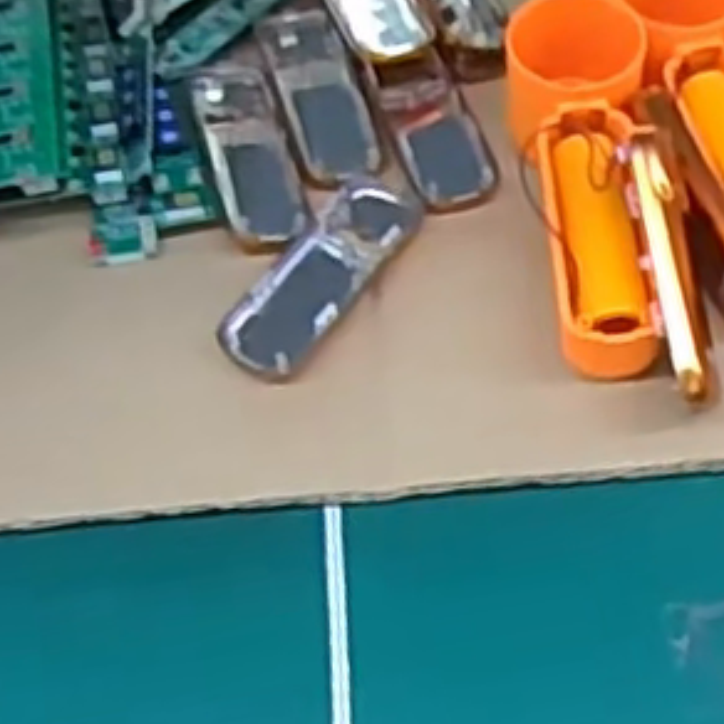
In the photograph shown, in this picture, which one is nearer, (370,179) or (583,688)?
(583,688)

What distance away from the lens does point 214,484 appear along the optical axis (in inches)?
16.19

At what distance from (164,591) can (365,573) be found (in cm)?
5.5

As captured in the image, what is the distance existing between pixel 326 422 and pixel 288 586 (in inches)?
2.07

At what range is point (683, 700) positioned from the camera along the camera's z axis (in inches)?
14.61

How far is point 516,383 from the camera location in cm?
42.5

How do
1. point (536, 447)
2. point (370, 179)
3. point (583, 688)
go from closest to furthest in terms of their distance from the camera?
point (583, 688) → point (536, 447) → point (370, 179)

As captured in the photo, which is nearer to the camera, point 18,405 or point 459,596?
point 459,596

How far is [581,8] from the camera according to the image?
45.2cm

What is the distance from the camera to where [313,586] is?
0.395 metres

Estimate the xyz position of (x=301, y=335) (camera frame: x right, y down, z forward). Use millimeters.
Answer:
(-18, -8, 435)

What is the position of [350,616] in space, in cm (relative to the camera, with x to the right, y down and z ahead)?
(-0.3, 6.9, 39.0)

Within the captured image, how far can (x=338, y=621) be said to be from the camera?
0.390m

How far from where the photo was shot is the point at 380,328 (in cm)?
44.2

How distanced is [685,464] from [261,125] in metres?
0.183

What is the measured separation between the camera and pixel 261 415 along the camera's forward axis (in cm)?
42.3

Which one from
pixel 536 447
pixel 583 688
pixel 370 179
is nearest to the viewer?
pixel 583 688

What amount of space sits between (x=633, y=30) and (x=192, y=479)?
0.198m

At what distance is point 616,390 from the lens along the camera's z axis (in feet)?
1.375

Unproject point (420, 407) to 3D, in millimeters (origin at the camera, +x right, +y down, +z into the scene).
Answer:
(17, 14, 425)

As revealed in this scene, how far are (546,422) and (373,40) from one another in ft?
0.497

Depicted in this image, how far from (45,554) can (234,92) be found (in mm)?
176

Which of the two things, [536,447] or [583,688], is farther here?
[536,447]
